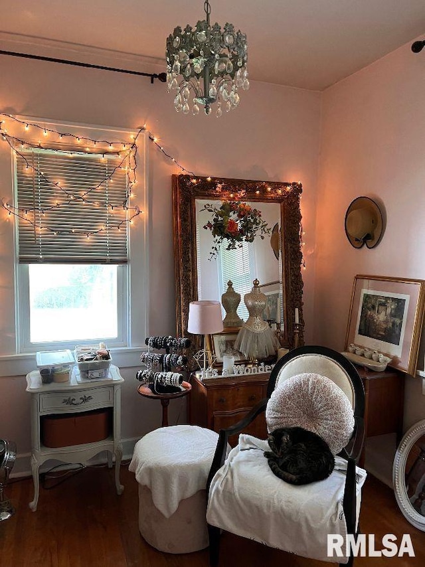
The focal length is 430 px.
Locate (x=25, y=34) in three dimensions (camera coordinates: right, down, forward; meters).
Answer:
(-1.13, -1.51, 2.60)

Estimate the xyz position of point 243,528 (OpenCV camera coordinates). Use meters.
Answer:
(0.14, 1.12, 1.97)

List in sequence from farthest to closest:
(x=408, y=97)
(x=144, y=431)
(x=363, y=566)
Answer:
1. (x=144, y=431)
2. (x=408, y=97)
3. (x=363, y=566)

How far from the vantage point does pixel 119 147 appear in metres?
2.96

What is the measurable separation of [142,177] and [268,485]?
211 centimetres

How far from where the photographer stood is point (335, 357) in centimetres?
247

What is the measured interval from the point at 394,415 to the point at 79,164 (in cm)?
266

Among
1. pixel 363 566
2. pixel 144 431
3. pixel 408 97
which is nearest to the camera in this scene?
pixel 363 566

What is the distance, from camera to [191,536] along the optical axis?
7.17ft

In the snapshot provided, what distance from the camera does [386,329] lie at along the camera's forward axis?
2834 millimetres

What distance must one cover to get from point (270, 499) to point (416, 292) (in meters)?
1.52

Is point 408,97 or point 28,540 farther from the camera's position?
point 408,97

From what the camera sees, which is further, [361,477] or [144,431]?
[144,431]

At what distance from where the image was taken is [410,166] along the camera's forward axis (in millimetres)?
2715

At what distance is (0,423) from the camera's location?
283 cm

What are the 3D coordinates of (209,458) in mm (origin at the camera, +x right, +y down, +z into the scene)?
(-15, 901, 2217)

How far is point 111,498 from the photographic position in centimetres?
268

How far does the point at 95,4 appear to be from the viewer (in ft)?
7.47

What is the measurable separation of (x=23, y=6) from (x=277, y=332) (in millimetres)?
2632

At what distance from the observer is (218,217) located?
314 centimetres

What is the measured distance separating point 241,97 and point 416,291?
6.19 feet

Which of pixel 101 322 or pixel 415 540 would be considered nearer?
pixel 415 540

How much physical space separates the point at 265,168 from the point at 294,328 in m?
1.28
